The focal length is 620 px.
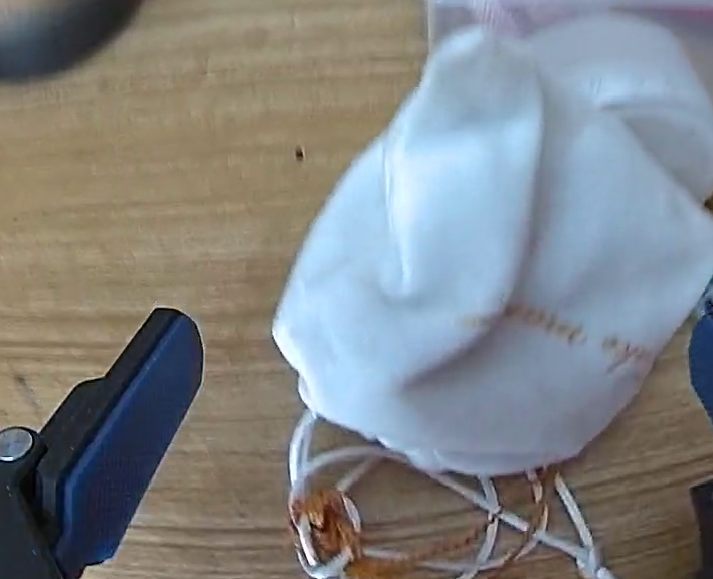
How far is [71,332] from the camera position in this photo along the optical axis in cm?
17.2

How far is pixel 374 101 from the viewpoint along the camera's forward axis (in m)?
0.203

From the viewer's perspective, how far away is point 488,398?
0.118 meters

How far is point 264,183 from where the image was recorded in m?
0.191

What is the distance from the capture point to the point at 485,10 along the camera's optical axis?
126 millimetres

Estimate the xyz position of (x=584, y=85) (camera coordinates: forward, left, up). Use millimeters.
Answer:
(123, -50, 44)

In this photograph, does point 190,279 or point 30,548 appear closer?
point 30,548

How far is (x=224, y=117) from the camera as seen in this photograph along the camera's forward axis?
0.669 ft

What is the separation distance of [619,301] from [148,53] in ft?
0.634

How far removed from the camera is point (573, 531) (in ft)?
0.459

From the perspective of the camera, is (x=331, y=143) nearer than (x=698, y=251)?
No

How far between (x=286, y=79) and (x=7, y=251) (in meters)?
0.116

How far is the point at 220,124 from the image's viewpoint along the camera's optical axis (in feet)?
0.665

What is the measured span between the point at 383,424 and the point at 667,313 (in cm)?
7.2

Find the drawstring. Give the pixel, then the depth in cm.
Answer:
(493, 510), 14.5 cm

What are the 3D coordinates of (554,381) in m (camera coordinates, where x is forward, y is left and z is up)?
(0.123, -0.040, -0.020)

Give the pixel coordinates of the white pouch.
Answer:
[507, 255]

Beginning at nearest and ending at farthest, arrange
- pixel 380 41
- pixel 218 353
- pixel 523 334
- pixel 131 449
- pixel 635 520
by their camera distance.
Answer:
pixel 131 449 → pixel 523 334 → pixel 635 520 → pixel 218 353 → pixel 380 41

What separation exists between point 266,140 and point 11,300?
101 millimetres
